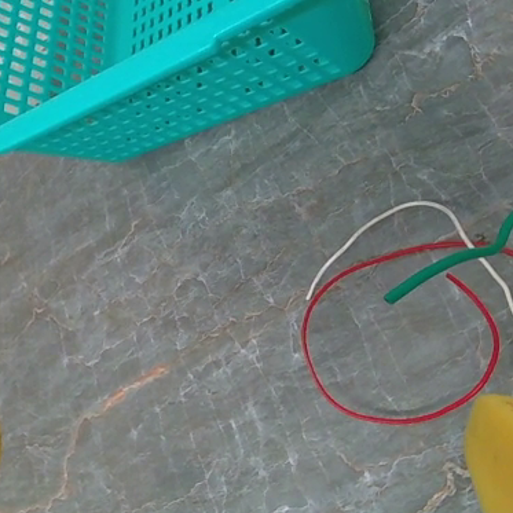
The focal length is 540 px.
From the wrist camera view, how far is the teal basket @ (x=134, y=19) from the fingertips? Use mm. Answer: 373 millimeters.
